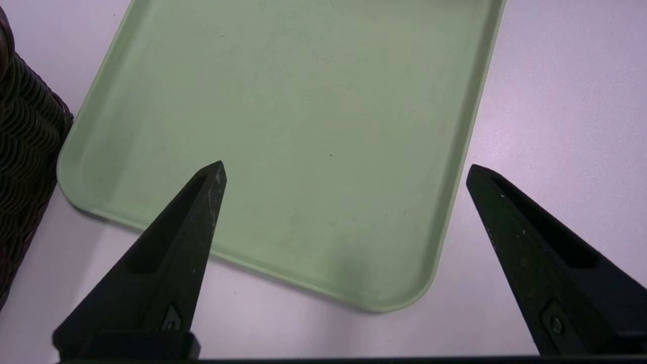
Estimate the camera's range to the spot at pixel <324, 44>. Depth: 0.246 metres.
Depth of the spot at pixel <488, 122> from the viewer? Depth: 0.230 metres.
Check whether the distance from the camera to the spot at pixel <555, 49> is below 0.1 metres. nope
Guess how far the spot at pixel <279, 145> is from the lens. Close to 0.234 metres.
